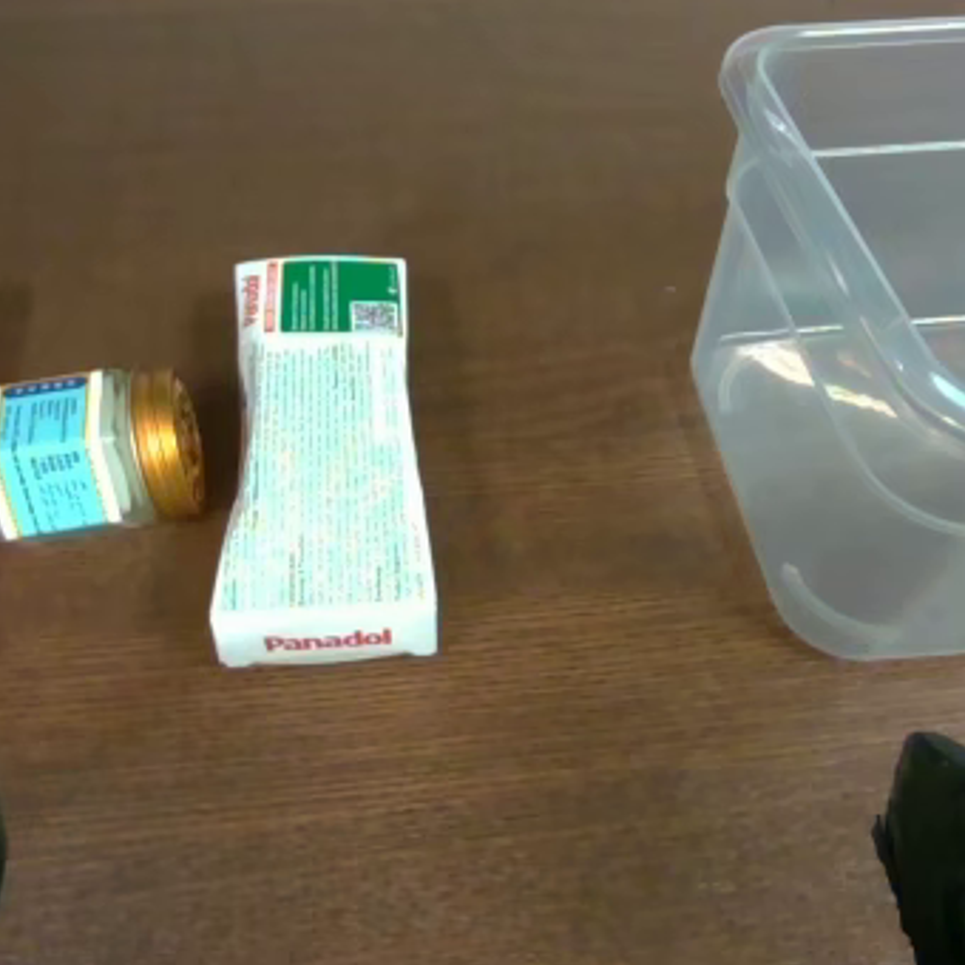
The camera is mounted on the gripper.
Operator: With x right, y down, z forward as the camera axes, give the position of the small gold-capped jar relative to the gripper's fingertips in inches.
Robot: (-3.5, -1.4, 4.9)
